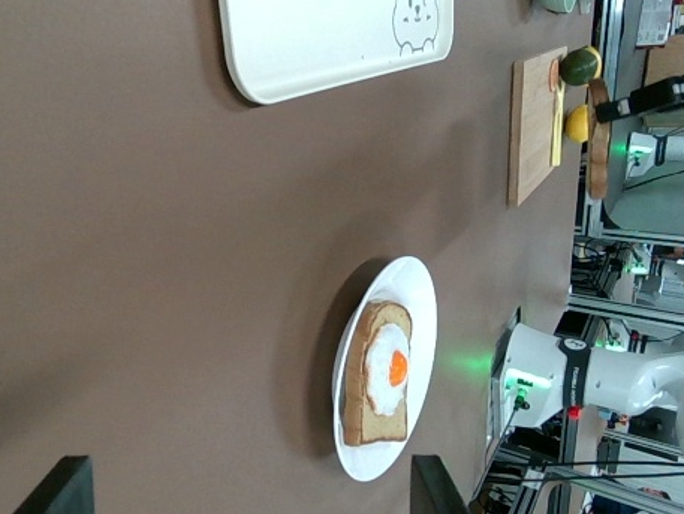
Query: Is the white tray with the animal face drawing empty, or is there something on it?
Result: Empty, as far as visible
Query: How far to the side of the end effector does the plate @ (400, 291) lie? No need to be exact. Reply in plain English.
Result: About 0.12 m right.
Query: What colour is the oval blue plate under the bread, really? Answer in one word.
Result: White
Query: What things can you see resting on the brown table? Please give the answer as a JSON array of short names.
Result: ["white tray", "oval white plate", "slice of bread", "fried egg", "wooden cutting board", "dark green fruit or vegetable", "yellow fruit"]
Query: How far must the jaws travel forward to reach the level of the plate @ (400, 291)? No need to be exact. Reply in plain English.
Result: Around 0.43 m forward.
